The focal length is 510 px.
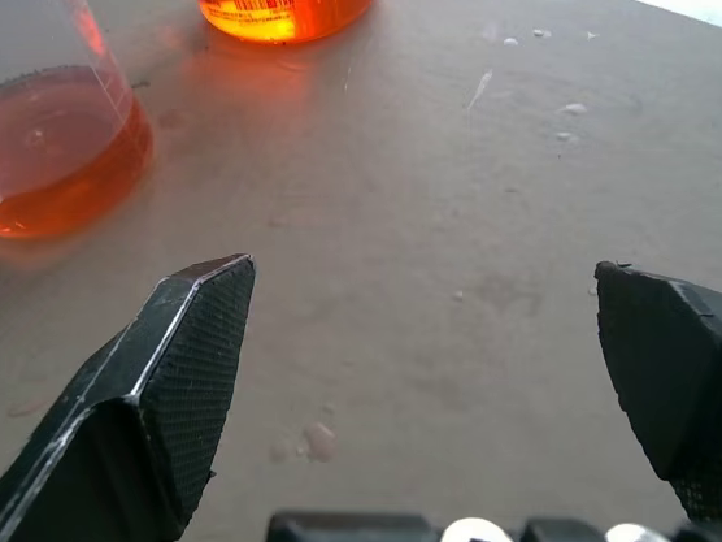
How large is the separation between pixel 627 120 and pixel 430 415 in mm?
141

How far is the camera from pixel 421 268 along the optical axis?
0.531 feet

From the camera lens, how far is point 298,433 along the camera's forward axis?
0.434 feet

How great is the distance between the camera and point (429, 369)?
0.141 meters

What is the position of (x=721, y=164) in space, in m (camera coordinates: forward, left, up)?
(0.176, -0.128, 0.038)

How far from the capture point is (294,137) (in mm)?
200

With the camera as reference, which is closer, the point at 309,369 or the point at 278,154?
the point at 309,369

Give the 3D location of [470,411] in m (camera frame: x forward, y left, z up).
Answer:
(0.134, -0.028, -0.037)

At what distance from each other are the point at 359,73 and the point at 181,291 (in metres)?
0.171

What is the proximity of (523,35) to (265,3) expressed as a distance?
11.5 cm

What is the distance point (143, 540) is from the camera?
0.217 ft

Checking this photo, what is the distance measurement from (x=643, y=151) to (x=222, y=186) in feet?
0.508

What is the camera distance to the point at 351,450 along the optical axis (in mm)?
129

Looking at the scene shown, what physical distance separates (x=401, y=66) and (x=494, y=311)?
124 mm

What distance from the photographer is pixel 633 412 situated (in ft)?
0.277

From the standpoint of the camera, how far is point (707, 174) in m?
0.174

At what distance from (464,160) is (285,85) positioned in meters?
0.087

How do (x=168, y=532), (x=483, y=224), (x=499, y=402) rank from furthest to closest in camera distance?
(x=483, y=224), (x=499, y=402), (x=168, y=532)

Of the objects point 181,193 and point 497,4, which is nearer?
point 181,193

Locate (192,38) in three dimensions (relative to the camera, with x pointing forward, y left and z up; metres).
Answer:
(0.244, 0.081, 0.112)

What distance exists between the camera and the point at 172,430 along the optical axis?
6.7 cm

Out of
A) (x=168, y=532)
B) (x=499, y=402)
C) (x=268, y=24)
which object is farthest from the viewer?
(x=268, y=24)
